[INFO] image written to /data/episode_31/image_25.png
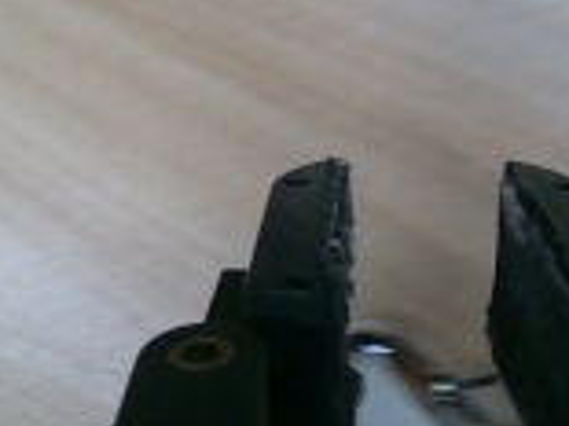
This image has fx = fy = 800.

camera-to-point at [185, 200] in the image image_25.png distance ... 5 inches
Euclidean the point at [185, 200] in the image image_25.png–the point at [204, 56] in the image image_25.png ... 1 inch
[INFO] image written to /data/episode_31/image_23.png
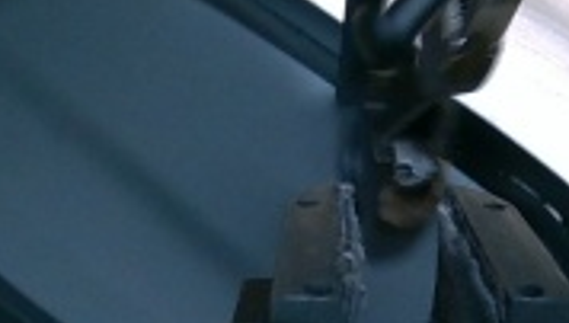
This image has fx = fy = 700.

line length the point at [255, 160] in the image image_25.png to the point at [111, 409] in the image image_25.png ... 2 inches
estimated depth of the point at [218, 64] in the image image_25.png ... 5 inches
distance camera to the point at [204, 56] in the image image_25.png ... 5 inches
